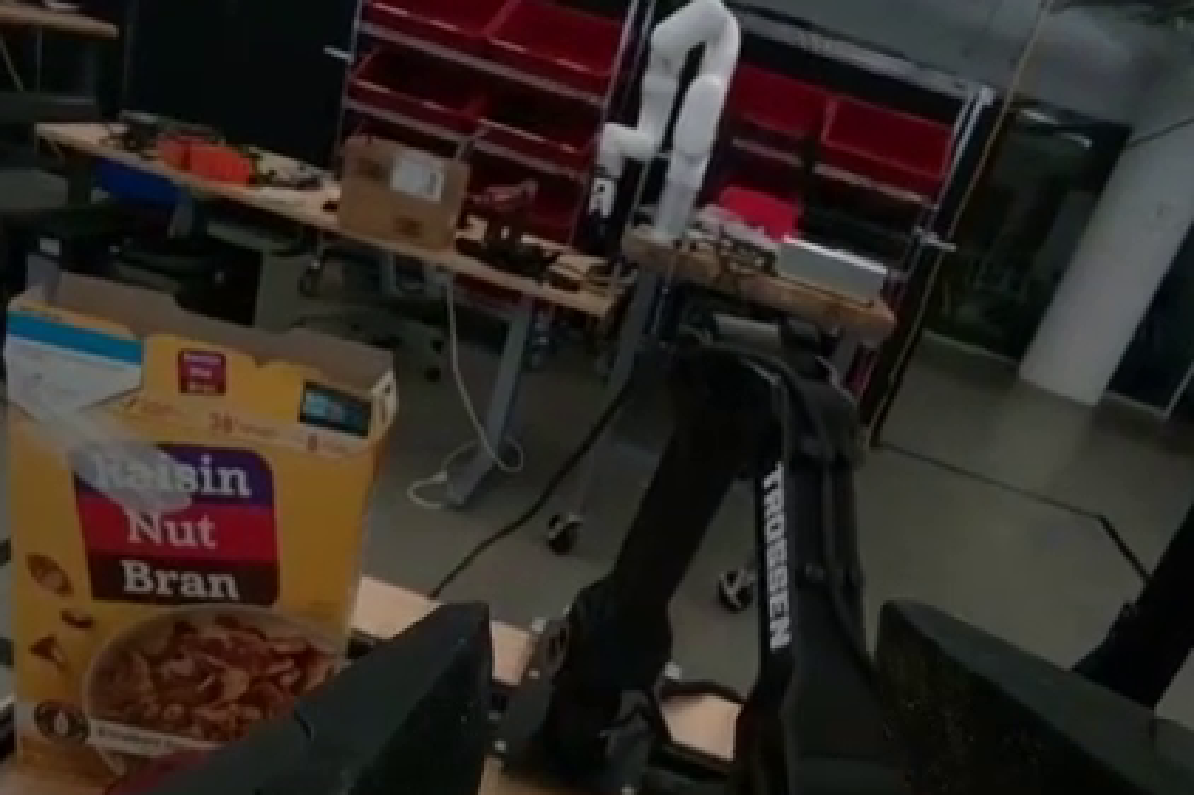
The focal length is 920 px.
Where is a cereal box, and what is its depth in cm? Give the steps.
Pixel: (199, 425)
Opposite edges: (12, 512), (356, 582)
Apparent span = sqrt((356 - 12)^2 + (582 - 512)^2) = 351 px
True span ≈ 19.6 cm
Distance from the camera = focal length * true span / apparent span = 920 * 19.6 / 351 = 51.4 cm
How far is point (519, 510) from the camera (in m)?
3.06
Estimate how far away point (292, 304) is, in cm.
373.7
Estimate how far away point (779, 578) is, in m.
0.43
